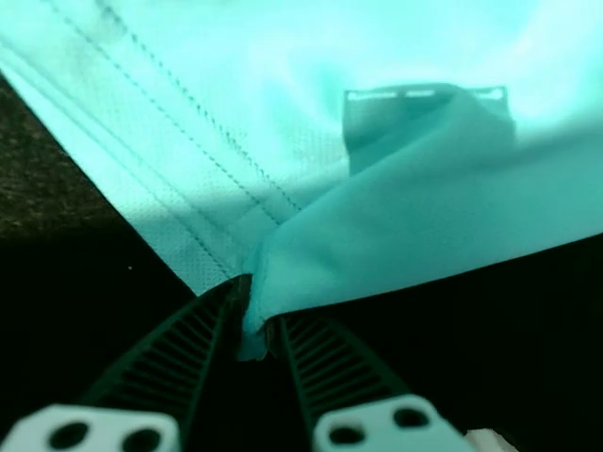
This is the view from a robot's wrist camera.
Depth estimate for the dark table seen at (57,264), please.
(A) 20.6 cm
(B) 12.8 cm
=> B
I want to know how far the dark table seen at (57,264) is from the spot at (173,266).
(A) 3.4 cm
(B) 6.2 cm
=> A
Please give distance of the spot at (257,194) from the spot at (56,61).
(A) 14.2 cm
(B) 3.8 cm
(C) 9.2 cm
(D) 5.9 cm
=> D
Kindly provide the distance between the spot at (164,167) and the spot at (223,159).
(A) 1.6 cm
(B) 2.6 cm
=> A
